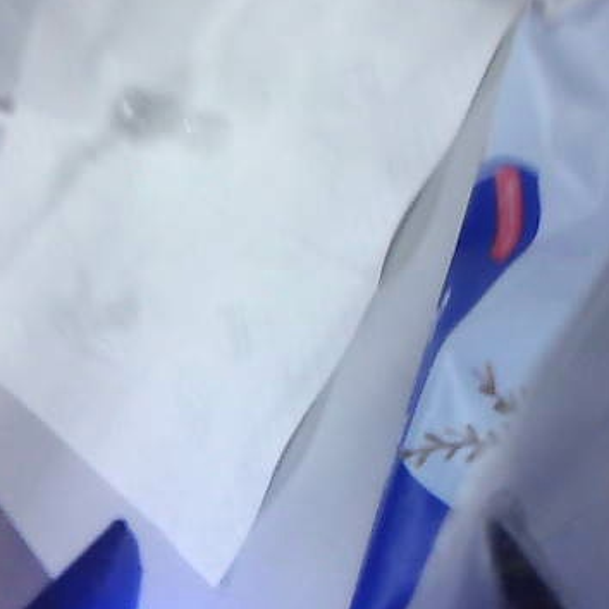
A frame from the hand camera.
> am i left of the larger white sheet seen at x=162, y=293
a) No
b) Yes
a) No
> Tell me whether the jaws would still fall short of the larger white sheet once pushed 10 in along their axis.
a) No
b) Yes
a) No
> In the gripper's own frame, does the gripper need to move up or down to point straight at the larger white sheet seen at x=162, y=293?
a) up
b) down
b) down
